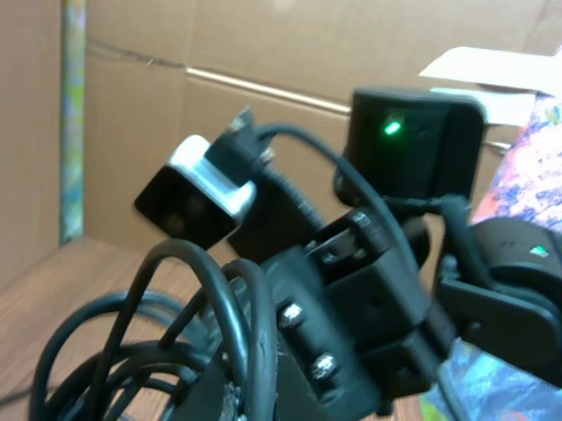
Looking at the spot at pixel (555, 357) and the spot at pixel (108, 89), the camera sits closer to the spot at pixel (555, 357).
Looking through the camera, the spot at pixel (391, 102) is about 188 mm away.
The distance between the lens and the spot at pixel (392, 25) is 633 mm.
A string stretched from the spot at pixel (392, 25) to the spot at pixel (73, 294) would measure 760 mm.
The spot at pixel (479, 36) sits 622 mm from the camera.
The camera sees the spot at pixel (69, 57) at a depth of 711 mm.
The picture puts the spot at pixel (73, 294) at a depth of 723 mm.
